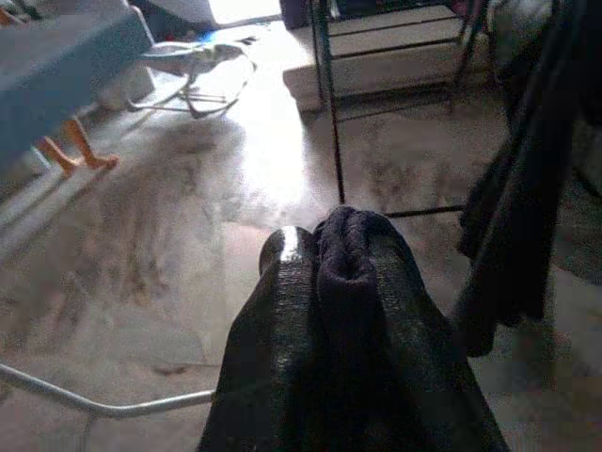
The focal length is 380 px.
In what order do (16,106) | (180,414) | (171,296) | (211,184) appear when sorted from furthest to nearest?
1. (211,184)
2. (171,296)
3. (180,414)
4. (16,106)

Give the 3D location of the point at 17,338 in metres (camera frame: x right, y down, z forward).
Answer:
(-0.711, 0.277, 0.935)

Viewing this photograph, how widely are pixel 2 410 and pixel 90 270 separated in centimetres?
37.4

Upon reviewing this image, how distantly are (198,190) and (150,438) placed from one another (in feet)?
2.52

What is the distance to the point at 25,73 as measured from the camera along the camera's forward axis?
0.874 feet

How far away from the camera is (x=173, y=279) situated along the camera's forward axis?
39.91 inches

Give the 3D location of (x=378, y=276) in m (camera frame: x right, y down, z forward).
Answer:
(0.013, 0.009, 0.068)

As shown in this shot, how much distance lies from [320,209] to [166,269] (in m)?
0.47

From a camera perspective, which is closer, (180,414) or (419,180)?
(180,414)

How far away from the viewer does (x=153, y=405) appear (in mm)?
684

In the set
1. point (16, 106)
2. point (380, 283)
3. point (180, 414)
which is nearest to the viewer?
point (380, 283)

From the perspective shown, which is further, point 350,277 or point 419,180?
point 419,180

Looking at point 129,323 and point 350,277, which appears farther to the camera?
point 129,323

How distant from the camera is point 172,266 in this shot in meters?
1.05

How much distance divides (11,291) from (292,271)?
50.75 inches

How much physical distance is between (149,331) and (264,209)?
1.561 ft

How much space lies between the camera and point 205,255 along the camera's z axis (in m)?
1.06

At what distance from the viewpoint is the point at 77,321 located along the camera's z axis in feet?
3.12

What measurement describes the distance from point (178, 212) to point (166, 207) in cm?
5.7

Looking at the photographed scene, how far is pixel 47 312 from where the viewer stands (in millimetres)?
984

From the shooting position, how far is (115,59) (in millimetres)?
366

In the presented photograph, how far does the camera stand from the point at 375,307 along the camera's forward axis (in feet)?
0.21

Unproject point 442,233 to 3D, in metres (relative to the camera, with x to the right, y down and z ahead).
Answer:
(0.360, 0.018, 1.000)
